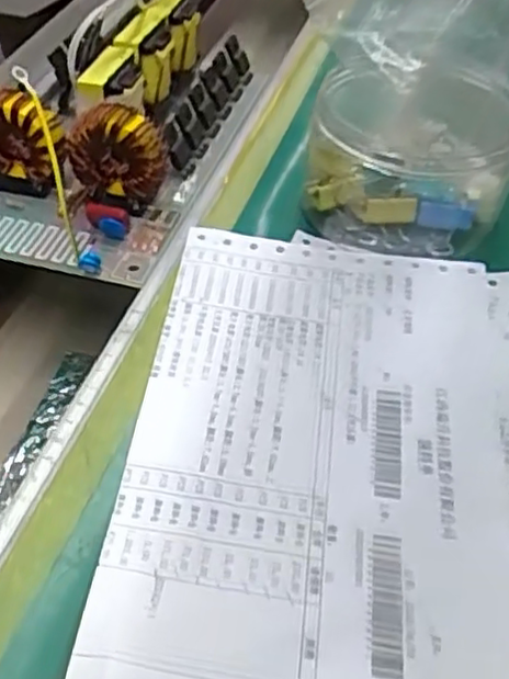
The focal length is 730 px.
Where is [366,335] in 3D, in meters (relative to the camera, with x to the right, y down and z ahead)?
(0.048, -0.001, 0.323)

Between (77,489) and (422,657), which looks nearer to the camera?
(422,657)

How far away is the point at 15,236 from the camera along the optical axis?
0.384 m

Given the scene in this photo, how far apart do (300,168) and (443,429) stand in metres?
0.184

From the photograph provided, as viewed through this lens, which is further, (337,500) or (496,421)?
(496,421)

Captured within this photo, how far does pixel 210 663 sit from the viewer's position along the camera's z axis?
0.704ft

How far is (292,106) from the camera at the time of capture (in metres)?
0.445

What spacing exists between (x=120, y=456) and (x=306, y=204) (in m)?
0.182

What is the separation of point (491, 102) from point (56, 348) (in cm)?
28.6

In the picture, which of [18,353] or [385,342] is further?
[18,353]

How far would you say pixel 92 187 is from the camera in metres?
0.397

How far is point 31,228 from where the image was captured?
39.0 cm

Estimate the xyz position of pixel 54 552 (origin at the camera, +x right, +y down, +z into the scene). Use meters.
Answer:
(-0.068, 0.073, 0.239)

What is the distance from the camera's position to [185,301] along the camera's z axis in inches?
12.90

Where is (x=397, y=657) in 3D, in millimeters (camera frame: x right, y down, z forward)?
(45, 99, 223)

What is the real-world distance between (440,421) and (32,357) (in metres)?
0.281

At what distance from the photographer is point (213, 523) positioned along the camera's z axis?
0.253 meters

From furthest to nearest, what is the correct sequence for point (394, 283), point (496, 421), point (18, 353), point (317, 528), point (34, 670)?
point (18, 353) → point (394, 283) → point (496, 421) → point (317, 528) → point (34, 670)

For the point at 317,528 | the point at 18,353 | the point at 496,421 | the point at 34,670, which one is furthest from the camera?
the point at 18,353

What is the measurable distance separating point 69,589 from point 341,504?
0.332 ft

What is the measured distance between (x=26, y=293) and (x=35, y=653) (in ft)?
1.078

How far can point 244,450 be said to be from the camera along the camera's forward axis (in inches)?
10.85

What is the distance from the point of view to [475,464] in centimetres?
28.1
